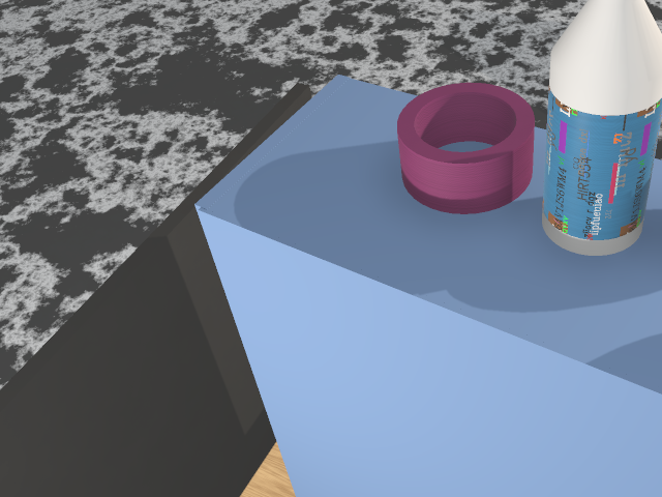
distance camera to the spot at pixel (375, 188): 63.1cm
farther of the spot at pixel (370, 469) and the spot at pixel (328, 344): the spot at pixel (370, 469)
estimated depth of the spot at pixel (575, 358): 48.9cm
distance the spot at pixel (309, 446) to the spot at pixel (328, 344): 21.2cm
